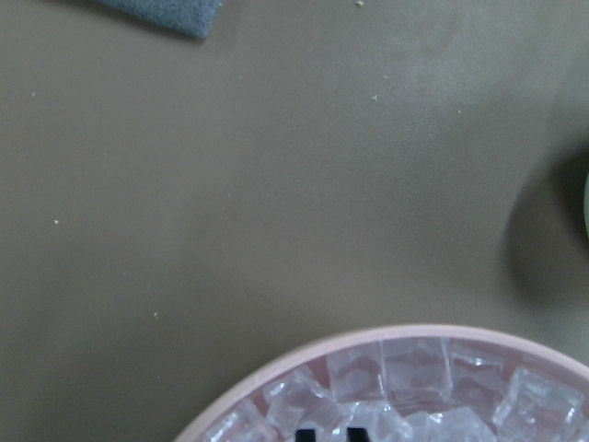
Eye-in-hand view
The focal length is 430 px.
| pixel (x=381, y=388) distance from lens | 182 mm |
| pixel (x=276, y=272) camera distance | 223 mm |
| 3D distance between pixel (x=276, y=272) and pixel (x=479, y=17) | 179 mm |
| depth of pixel (x=306, y=315) | 222 mm |
| distance camera to pixel (x=192, y=127) | 226 mm |
| depth of pixel (x=195, y=353) | 220 mm |
| measured distance pixel (x=306, y=315) to pixel (x=192, y=127) | 116 mm |
